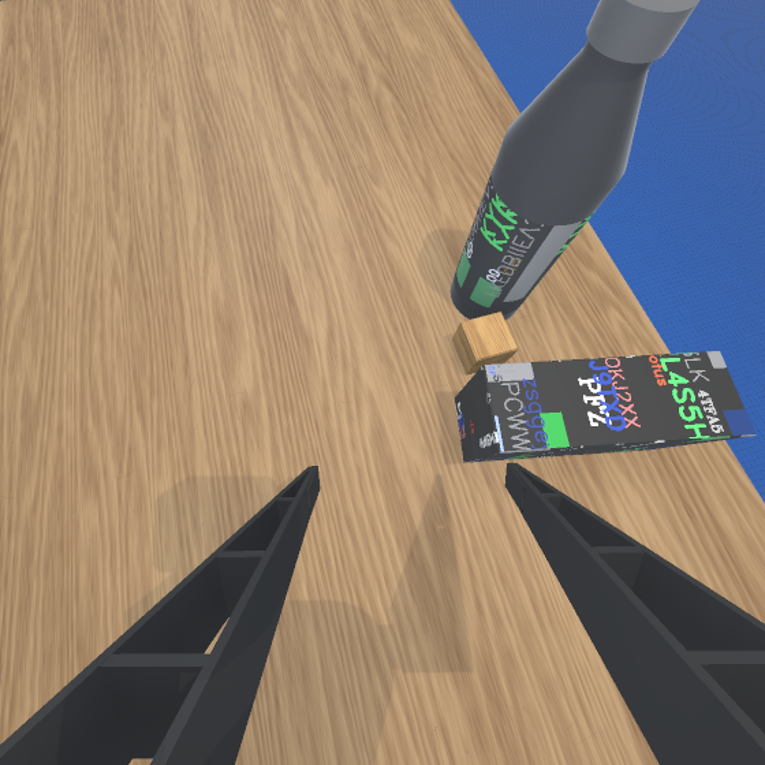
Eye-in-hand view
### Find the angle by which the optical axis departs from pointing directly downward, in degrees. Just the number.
18

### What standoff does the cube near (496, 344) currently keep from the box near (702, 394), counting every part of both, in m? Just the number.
0.018

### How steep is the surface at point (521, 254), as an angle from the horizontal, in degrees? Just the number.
90

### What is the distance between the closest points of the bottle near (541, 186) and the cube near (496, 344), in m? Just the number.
0.006

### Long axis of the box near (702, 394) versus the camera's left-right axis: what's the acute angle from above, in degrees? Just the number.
4

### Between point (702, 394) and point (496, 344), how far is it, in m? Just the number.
0.113

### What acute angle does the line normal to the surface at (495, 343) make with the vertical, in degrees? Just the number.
0

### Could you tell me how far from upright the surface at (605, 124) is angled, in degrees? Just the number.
26

